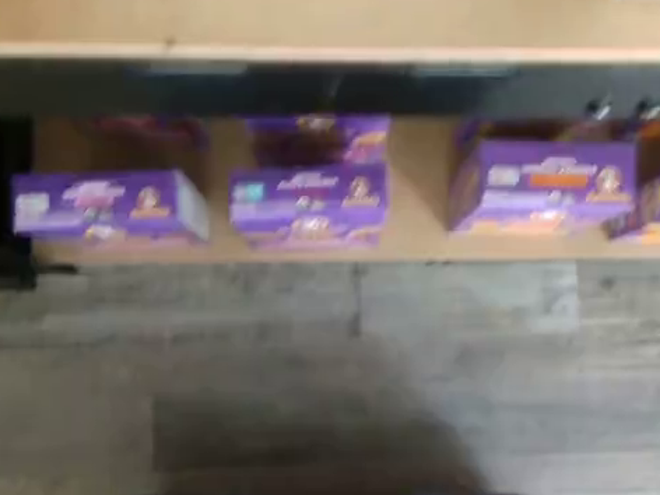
Seen from the camera, the spot at pixel (x=385, y=446) lies at a depth of 39 inches.
The depth of the spot at pixel (x=336, y=72) is 12 inches.
Of the spot at pixel (x=629, y=150) and the spot at pixel (x=424, y=326), the more remote from the camera is the spot at pixel (x=424, y=326).
Seen from the camera, the spot at pixel (x=548, y=365) lies at a depth of 39 inches.
